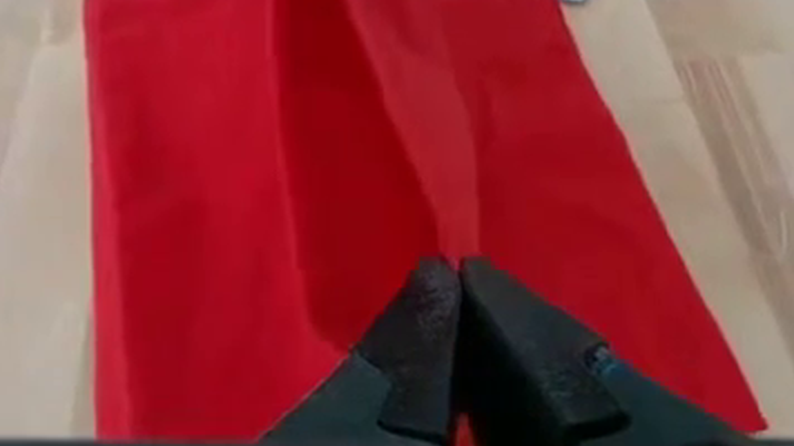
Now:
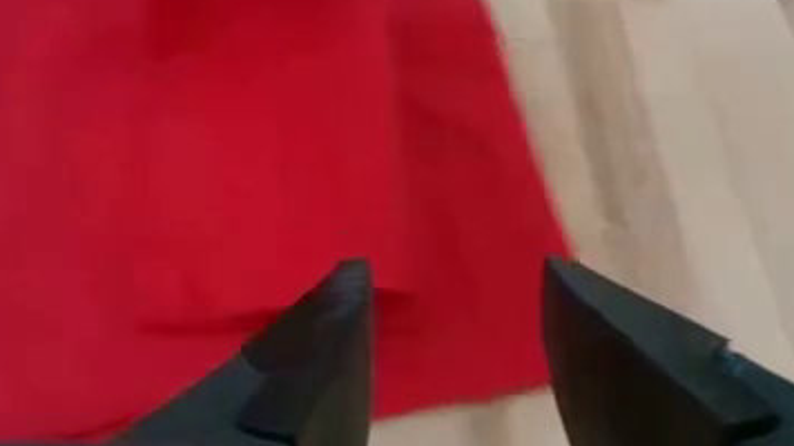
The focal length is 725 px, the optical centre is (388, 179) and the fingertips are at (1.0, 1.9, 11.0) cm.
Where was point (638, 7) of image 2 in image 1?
[755, 59]
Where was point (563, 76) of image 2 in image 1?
[695, 126]
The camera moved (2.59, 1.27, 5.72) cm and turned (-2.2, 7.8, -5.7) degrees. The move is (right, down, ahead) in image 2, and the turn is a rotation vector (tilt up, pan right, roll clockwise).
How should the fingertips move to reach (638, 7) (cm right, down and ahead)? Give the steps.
Same point in image 1: (755, 59)
Lens distortion: small
With the camera's turn undone = (755, 59) rotated by (2.2, -7.8, 5.7) degrees = (651, 68)
Shift in y = 68 - 7 = 61 px
Pixels from centre = 68 - 179 = -111 px
Depth = (focal length * move down - pixels from centre * move ahead) / shift = (725 * 1.27 - (-111) * 5.72) / 61 = (920.75 - (-634.92)) / 61 = 1555.67 / 61 = 25.5 cm
Right of the camera = (x - centre x) * depth / focal length = (638 - 388) * 25.5 / 725 = 8.8 cm
Down from the camera = (y - centre y) * depth / focal length = (7 - 179) * 25.5 / 725 = -6.0 cm
From the fingertips = (right, down, depth) - fingertips = (8.8, -6.0, 25.5) - (1.0, 1.9, 11.0) = (7.8, -7.9, 14.5) cm
Is that point where the fingertips would close? no
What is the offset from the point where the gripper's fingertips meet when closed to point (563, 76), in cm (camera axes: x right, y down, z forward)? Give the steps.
Same point in image 1: (695, 126)
Lens distortion: small
With the camera's turn undone = (695, 126) rotated by (2.2, -7.8, 5.7) degrees = (590, 126)
Shift in y = 126 - 76 = 50 px
Pixels from centre = 126 - 179 = -53 px
Depth = (focal length * move down - pixels from centre * move ahead) / shift = (725 * 1.27 - (-53) * 5.72) / 50 = (920.75 - (-303.16)) / 50 = 1223.91 / 50 = 24.5 cm
Right of the camera = (x - centre x) * depth / focal length = (563 - 388) * 24.5 / 725 = 5.9 cm
Down from the camera = (y - centre y) * depth / focal length = (76 - 179) * 24.5 / 725 = -3.5 cm
From the fingertips = (right, down, depth) - fingertips = (5.9, -3.5, 24.5) - (1.0, 1.9, 11.0) = (4.9, -5.4, 13.5) cm
Is that point where the fingertips would close? no
